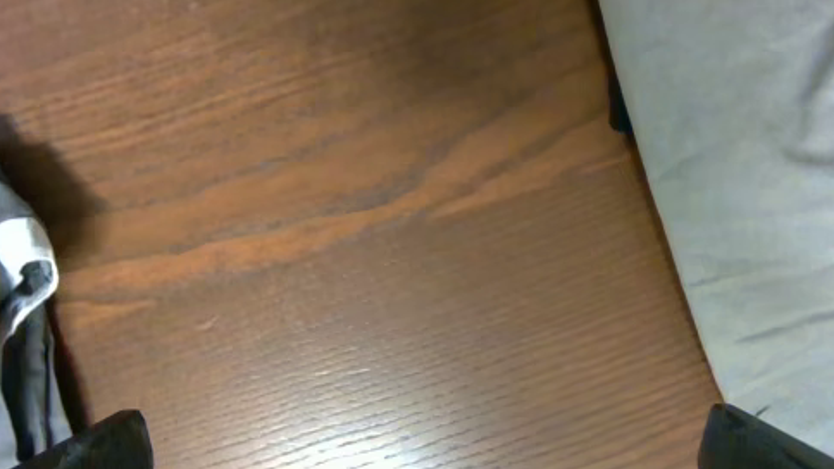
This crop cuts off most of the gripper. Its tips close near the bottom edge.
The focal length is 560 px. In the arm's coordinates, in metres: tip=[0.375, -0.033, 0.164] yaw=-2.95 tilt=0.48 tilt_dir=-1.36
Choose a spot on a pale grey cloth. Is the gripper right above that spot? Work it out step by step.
Pale grey cloth: at (795, 43)
Spot straight below the gripper: (425, 340)
Error right in the picture ≈ 0.151 m
Error up in the picture ≈ 0.127 m
Picture right, in the arm's axes = (cos(yaw), sin(yaw)) = (cos(-2.95), sin(-2.95)) = (-0.982, -0.190)
Picture up, in the arm's axes = (-sin(yaw), cos(yaw)) = (0.190, -0.982)
Move = error right × picture right + error up × picture up = 0.151 × (-0.982, -0.190) + 0.127 × (0.190, -0.982) = (-0.124, -0.153) m
Target = tip + move = (0.375, -0.033) + (-0.124, -0.153) = (0.251, -0.186) m
Distance to move = √((-0.124)² + (-0.153)²) = 0.197 m
Lined up (within 0.02 m)? 0.197 ≥ 0.02, so no
